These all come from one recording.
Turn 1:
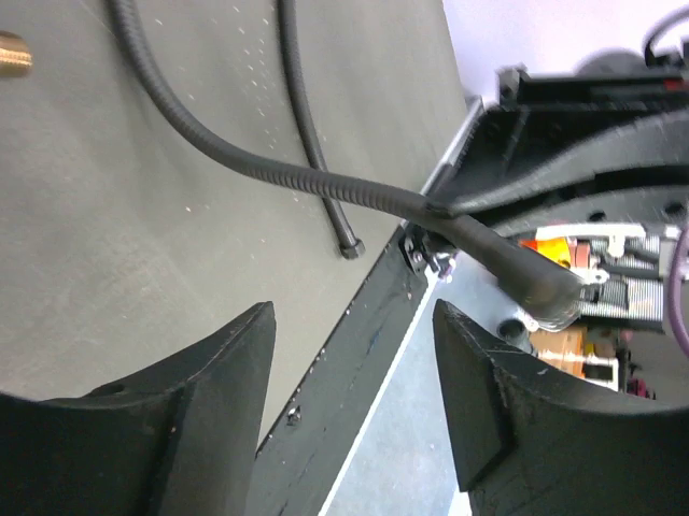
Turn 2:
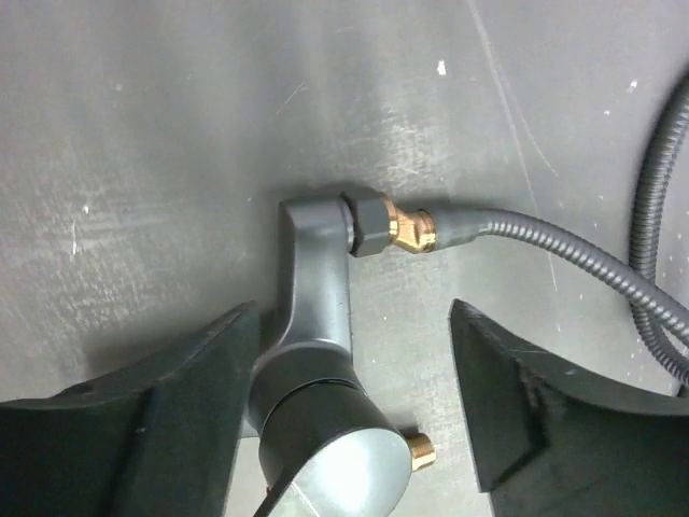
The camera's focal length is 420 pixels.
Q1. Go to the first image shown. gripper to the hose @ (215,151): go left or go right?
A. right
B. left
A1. B

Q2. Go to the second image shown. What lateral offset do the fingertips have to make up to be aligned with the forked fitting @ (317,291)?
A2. 0.6 inches to the left

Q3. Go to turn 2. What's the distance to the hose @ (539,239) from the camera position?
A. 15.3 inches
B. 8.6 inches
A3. B

